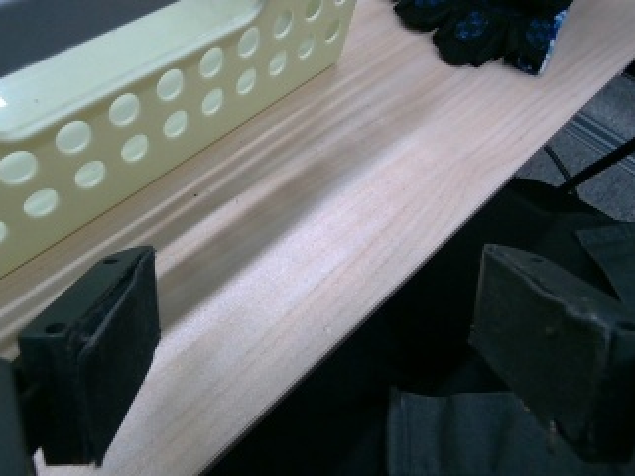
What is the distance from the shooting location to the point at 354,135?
169 mm

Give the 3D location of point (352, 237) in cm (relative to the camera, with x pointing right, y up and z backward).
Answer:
(1.1, 0.0, -14.6)

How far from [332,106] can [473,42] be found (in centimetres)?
7.8

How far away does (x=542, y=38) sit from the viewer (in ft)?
0.655

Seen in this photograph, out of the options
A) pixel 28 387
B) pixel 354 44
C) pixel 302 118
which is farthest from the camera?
pixel 354 44

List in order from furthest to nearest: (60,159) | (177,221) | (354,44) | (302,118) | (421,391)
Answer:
(421,391) > (354,44) > (302,118) > (177,221) > (60,159)

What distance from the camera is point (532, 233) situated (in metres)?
0.301

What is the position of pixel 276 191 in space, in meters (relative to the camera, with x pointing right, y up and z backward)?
(-0.015, 0.016, -0.150)

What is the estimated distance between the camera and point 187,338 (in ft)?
0.395

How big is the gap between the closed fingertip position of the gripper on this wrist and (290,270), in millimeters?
24

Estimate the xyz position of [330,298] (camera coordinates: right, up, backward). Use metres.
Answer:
(0.004, -0.019, -0.134)

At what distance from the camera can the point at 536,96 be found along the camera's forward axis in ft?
0.652

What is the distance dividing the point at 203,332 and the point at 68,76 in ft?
0.384

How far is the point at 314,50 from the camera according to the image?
6.48 inches

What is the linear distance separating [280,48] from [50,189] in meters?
0.086

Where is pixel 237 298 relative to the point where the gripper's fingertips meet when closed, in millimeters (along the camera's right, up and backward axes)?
(-25, -11, -15)

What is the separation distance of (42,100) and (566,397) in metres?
0.181

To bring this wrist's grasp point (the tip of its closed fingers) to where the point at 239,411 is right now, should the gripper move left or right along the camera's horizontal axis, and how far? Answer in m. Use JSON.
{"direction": "left", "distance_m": 0.022}

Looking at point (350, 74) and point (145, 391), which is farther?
point (350, 74)

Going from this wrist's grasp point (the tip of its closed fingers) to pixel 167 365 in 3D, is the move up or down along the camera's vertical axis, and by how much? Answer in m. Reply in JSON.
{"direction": "down", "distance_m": 0.028}

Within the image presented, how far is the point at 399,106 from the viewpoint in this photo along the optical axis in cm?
18.2

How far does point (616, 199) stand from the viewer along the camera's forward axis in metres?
1.075

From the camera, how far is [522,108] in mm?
193

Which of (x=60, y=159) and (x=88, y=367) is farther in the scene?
(x=60, y=159)

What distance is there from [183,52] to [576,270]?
26.3cm

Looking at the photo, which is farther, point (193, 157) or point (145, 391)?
point (193, 157)

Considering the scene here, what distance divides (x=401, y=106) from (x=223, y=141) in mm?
76
